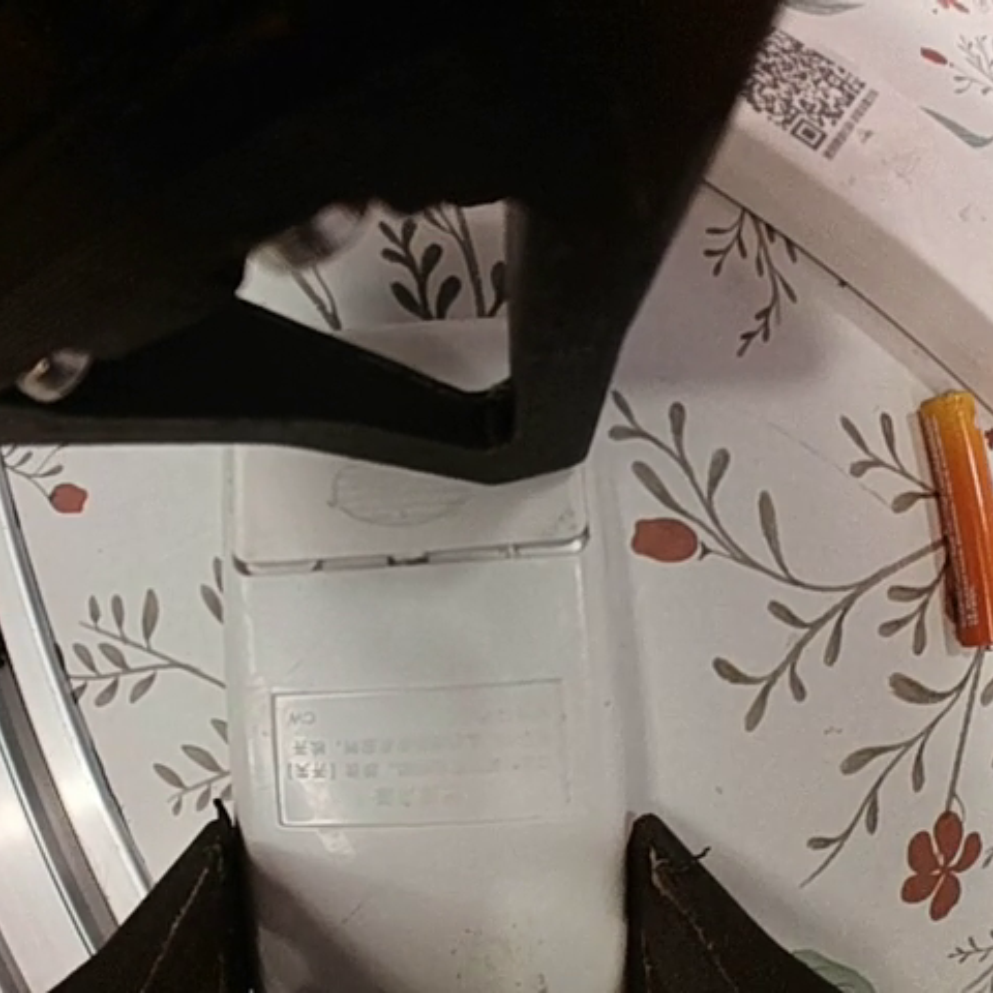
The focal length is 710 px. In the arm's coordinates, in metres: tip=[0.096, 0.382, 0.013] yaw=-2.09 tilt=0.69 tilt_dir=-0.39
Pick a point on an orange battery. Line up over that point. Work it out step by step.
Orange battery: at (983, 588)
Where the gripper would land: (436, 854)
Offset right in the picture ≈ 0.090 m
Offset up in the picture ≈ 0.033 m
Picture right, in the arm's axes = (cos(yaw), sin(yaw)) = (cos(-2.09), sin(-2.09)) = (-0.496, -0.868)
Picture up, in the arm's axes = (-sin(yaw), cos(yaw)) = (0.868, -0.496)
Move = offset right × picture right + offset up × picture up = 0.090 × (-0.496, -0.868) + 0.033 × (0.868, -0.496) = (-0.016, -0.094) m
Goal = tip + move = (0.096, 0.382) + (-0.016, -0.094) = (0.080, 0.288) m
Distance to move = √((-0.016)² + (-0.094)²) = 0.095 m
Lined up already (within 0.02 m)? 0.095 ≥ 0.02, so no
